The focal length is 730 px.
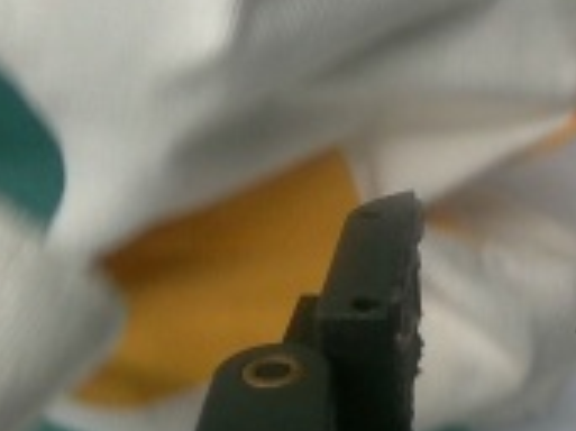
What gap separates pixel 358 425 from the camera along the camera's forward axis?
0.08 meters

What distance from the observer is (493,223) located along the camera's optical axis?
0.25 metres

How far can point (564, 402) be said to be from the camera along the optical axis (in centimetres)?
21.4

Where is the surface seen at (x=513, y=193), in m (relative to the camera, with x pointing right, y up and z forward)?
(0.086, 0.008, 0.272)

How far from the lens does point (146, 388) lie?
8.95 inches

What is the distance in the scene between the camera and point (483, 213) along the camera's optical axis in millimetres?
254

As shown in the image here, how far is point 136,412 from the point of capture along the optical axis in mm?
229

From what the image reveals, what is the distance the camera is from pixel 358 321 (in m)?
0.07

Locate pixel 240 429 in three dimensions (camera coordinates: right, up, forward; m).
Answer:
(-0.004, -0.018, 0.063)

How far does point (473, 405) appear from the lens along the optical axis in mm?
199

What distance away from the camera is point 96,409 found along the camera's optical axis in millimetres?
228

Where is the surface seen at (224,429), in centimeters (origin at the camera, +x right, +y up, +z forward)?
(-0.5, -1.8, 6.4)
